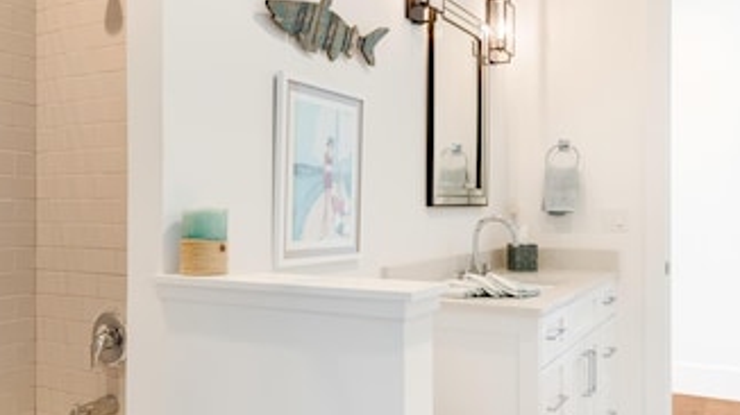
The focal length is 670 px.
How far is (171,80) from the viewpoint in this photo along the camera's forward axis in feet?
4.94

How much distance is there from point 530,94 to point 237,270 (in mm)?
2210

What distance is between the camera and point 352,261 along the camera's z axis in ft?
7.11

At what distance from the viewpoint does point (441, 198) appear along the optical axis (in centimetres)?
274

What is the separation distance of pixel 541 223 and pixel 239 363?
2357 mm

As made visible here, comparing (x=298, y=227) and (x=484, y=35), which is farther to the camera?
(x=484, y=35)

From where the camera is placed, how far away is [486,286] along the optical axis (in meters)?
2.29

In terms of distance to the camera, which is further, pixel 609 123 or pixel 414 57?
pixel 609 123

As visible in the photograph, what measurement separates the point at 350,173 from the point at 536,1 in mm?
1833

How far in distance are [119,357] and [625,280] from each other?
2.30 metres

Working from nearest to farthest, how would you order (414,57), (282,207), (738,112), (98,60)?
(282,207), (98,60), (414,57), (738,112)

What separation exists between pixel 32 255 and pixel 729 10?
4.08 metres

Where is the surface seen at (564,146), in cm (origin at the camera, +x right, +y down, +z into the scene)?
(96, -30, 333)

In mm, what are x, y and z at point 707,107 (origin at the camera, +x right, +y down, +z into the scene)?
(2151, -629, 4271)

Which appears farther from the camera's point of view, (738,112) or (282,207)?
(738,112)

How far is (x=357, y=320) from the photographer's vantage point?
1.20 m

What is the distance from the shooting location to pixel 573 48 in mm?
3354

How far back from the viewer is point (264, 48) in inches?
70.4

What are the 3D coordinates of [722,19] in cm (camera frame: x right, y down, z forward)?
(219, -116, 419)

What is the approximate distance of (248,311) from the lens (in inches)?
52.6

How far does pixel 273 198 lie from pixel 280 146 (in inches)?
5.5

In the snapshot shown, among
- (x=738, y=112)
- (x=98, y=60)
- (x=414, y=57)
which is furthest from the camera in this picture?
(x=738, y=112)

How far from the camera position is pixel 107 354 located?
1.92 m
